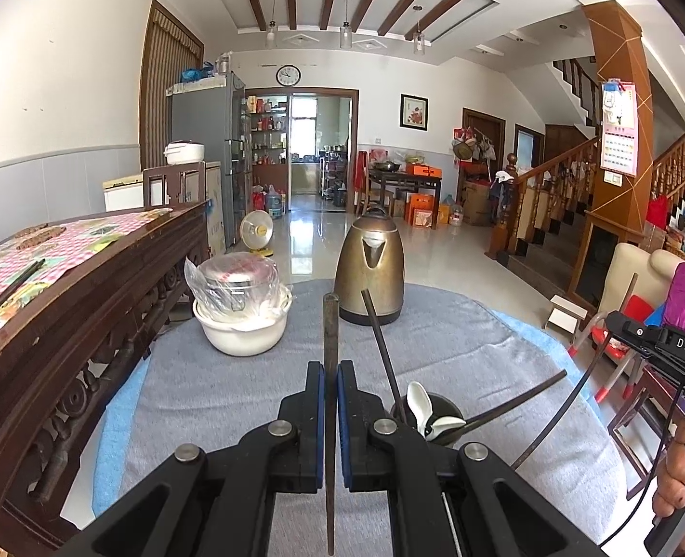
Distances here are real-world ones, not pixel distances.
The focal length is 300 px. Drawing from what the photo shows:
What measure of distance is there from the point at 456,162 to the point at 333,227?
8.580ft

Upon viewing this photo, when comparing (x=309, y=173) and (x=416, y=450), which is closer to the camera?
(x=416, y=450)

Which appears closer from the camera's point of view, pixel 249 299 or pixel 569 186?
pixel 249 299

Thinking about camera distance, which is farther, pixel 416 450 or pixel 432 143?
pixel 432 143

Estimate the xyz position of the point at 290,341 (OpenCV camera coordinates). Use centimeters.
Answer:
(-9.7, 11.8, 54.1)

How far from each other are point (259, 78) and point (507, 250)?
4.136m

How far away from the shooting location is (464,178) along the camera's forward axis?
15.194ft

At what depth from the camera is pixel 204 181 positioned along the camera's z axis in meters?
1.371

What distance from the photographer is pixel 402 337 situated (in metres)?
0.575

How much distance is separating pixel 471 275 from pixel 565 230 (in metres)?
1.467

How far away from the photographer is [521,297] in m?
2.175

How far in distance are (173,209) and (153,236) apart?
0.755 feet

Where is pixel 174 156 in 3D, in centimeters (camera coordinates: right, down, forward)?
(-126.5, -95.7, 186.0)

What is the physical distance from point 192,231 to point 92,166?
4.419 feet

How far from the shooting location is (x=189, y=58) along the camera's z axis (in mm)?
2379

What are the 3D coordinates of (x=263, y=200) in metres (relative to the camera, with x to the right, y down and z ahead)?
(-1.113, -1.119, 4.037)

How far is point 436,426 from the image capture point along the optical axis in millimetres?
255

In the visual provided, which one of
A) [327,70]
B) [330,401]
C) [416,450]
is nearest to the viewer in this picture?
[416,450]

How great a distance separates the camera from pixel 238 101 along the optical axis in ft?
8.541

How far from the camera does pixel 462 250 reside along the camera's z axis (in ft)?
10.583

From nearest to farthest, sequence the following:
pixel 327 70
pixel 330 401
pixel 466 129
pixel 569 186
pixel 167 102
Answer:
pixel 330 401 < pixel 167 102 < pixel 569 186 < pixel 327 70 < pixel 466 129

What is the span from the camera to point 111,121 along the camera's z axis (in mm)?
1345

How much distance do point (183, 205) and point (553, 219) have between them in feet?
11.966
